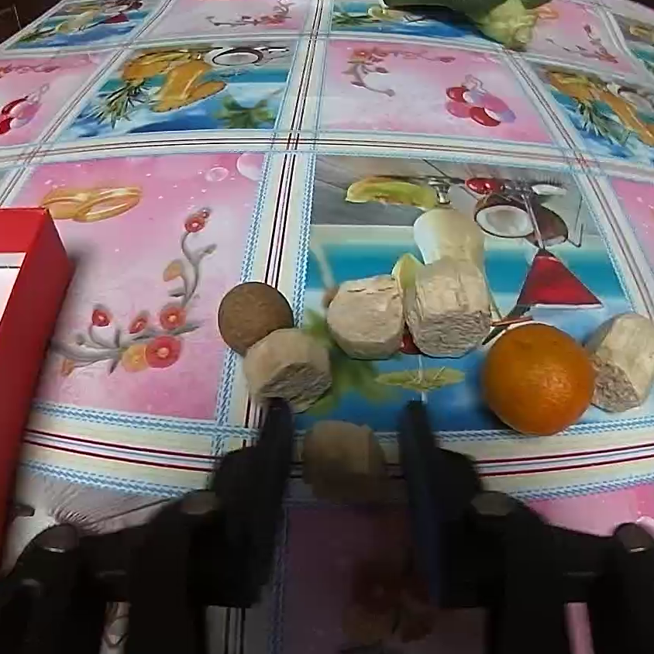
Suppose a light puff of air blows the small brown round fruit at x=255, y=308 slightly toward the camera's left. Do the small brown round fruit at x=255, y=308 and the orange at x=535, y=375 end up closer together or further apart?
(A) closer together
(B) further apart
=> (B)
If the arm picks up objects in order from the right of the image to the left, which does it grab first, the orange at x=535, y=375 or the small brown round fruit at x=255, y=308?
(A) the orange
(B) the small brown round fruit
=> (A)
